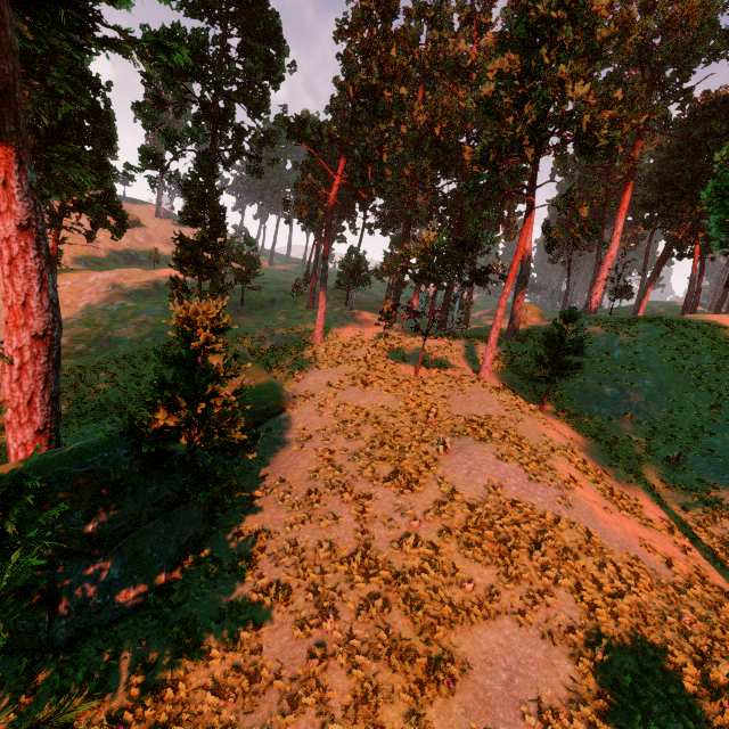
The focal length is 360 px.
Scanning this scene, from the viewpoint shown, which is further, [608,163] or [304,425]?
[608,163]

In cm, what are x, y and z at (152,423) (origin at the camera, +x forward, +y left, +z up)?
(1180, 688, -190)

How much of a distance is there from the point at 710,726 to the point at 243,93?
4358 cm

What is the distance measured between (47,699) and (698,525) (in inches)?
927

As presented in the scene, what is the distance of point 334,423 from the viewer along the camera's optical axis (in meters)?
18.1

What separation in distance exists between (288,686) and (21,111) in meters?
17.3

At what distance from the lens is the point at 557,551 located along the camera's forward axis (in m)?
11.6

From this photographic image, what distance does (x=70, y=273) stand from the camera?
49.3 meters

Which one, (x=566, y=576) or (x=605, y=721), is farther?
(x=566, y=576)

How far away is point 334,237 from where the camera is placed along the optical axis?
6462 cm

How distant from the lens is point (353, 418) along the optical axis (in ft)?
60.2

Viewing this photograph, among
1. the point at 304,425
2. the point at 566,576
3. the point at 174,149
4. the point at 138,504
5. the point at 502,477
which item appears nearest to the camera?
the point at 566,576

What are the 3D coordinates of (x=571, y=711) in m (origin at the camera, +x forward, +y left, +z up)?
(8.20, -4.65, -7.80)

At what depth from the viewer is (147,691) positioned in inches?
352

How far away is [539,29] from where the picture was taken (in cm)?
1872

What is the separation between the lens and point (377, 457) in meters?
15.2

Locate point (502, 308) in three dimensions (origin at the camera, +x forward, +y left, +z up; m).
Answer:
(23.06, -8.76, 3.57)

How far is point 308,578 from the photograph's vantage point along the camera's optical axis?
11.1 m

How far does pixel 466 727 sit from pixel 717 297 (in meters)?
88.2

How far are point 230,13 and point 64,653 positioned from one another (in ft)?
157

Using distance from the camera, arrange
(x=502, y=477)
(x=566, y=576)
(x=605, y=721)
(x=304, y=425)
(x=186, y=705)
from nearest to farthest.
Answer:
(x=605, y=721) < (x=186, y=705) < (x=566, y=576) < (x=502, y=477) < (x=304, y=425)

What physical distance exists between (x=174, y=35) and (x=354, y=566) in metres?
35.0

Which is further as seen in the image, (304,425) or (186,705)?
(304,425)
